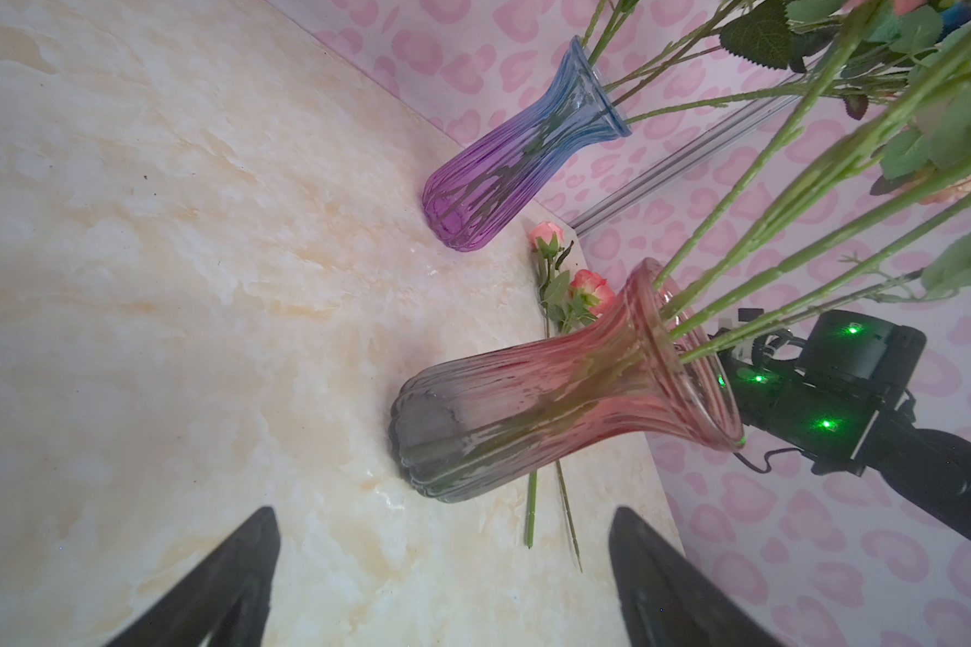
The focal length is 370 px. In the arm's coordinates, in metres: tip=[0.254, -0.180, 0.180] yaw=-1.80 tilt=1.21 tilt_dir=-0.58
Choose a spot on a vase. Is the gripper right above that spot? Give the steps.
Vase: at (478, 191)
Going straight down, the gripper lands at: (217, 563)
Offset right in the image ≈ 0.143 m
Offset up in the image ≈ 0.334 m
Image right, in the arm's axes = (cos(yaw), sin(yaw)) = (cos(-1.80), sin(-1.80)) = (-0.227, -0.974)
Image up, in the arm's axes = (-sin(yaw), cos(yaw)) = (0.974, -0.227)
Move = offset right × image right + offset up × image up = 0.143 × (-0.227, -0.974) + 0.334 × (0.974, -0.227) = (0.293, -0.215) m
New position = tip + move = (0.254, -0.180) + (0.293, -0.215) = (0.547, -0.395) m
Distance to move = √(0.293² + (-0.215)²) = 0.363 m
Lined up (within 0.02 m)? 0.363 ≥ 0.02, so no
